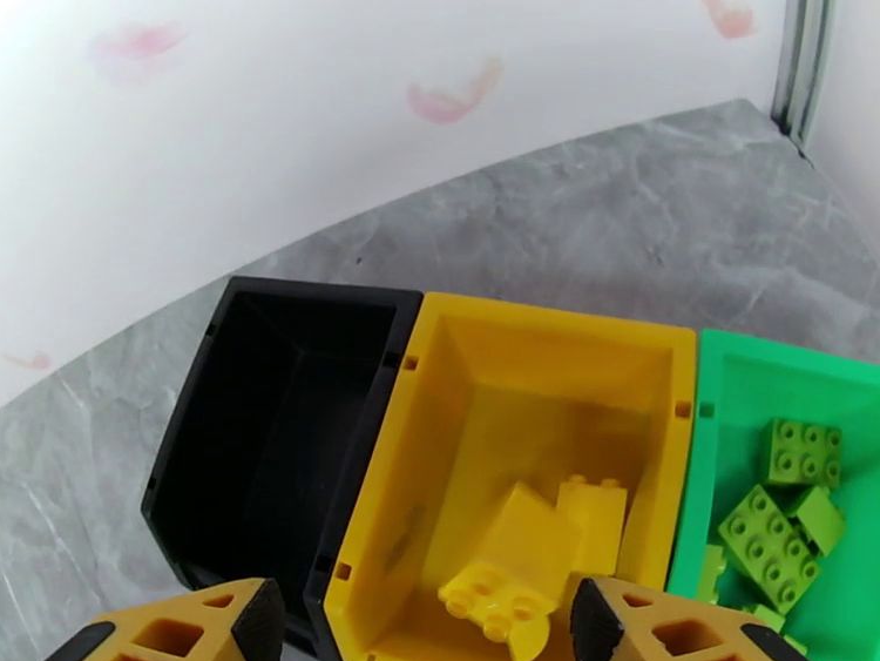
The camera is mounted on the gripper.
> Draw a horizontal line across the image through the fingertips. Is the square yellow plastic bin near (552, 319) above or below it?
In the image, the square yellow plastic bin near (552, 319) is above the fingertips.
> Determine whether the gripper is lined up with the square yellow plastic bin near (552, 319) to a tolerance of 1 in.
no
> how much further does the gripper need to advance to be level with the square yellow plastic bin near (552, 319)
Around 0.126 m to go.
